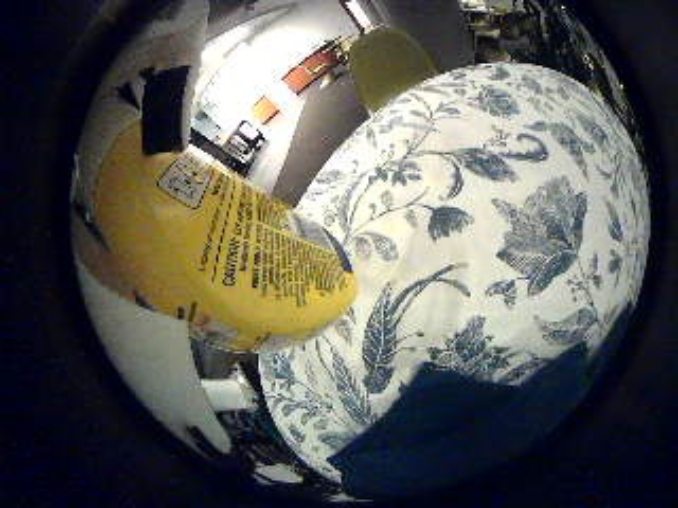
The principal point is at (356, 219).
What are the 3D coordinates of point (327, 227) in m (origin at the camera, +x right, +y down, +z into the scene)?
(-0.042, 0.019, 0.191)

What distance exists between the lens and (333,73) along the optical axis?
10.515ft

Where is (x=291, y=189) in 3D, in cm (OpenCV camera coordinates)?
(-80.6, -25.6, 172.9)

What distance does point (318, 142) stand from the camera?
188.0 cm

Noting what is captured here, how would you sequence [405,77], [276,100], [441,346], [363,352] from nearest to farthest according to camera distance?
[441,346] → [363,352] → [405,77] → [276,100]

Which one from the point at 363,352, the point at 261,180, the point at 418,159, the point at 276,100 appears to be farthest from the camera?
the point at 276,100

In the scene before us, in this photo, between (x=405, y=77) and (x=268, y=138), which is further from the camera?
(x=268, y=138)

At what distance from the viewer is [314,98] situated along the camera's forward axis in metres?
2.955

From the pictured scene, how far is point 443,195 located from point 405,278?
8.2cm

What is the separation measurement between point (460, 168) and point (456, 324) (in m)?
0.140

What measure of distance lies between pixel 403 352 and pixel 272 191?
89.59 inches

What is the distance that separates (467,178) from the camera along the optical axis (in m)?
0.133

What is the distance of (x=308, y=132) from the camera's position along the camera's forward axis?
7.243 ft

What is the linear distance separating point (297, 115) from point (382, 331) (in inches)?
150.87

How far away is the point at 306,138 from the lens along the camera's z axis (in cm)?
214.1

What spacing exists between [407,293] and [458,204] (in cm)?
8.9

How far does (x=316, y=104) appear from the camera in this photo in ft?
8.768

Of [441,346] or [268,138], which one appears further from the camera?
[268,138]

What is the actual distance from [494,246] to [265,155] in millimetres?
3592

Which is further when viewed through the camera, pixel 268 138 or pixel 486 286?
pixel 268 138

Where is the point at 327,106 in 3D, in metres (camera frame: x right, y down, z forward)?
(-0.574, -1.746, 2.336)

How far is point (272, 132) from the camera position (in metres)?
3.433

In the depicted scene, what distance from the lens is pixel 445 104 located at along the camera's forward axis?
0.183m
